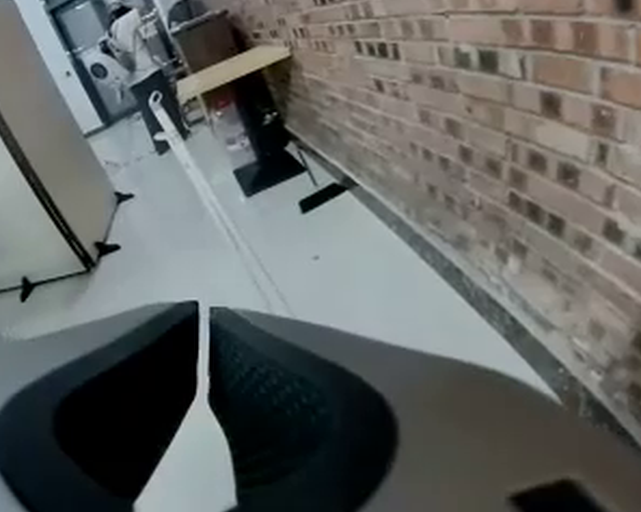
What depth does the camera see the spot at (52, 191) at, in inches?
Around 52.5 in.
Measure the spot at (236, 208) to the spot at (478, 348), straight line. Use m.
Around 1.318 m.
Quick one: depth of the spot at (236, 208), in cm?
Around 178.1 cm.
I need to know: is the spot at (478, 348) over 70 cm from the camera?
Yes.
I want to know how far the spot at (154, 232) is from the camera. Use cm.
Around 180.2 cm.
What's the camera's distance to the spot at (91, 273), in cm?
Around 161.3 cm.
